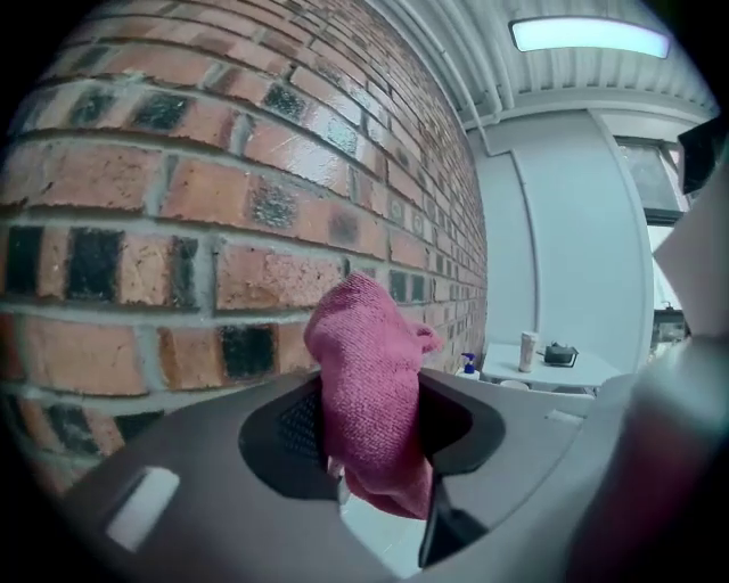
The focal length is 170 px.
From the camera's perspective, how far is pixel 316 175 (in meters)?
0.149

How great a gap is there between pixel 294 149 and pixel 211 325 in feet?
0.543

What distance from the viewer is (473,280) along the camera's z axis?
0.713 meters

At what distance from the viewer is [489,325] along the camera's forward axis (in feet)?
3.712

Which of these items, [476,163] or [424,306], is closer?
[424,306]

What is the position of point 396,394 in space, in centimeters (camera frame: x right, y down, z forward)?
(1.2, 4.2, 6.1)

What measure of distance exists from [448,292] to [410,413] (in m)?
0.431

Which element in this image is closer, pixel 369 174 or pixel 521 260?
pixel 369 174

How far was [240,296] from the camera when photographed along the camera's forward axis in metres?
0.110

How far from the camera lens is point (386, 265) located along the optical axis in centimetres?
23.5

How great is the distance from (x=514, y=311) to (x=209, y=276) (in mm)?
1520

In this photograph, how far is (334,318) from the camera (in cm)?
7.9

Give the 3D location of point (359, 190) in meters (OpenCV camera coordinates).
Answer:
(-0.008, -0.119, 0.193)

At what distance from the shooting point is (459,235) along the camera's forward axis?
53.6cm

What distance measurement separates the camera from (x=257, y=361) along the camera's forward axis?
0.118 metres

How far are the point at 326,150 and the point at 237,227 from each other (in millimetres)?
126

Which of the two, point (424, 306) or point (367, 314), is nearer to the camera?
point (367, 314)

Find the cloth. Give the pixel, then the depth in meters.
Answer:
(366,375), 0.062 meters
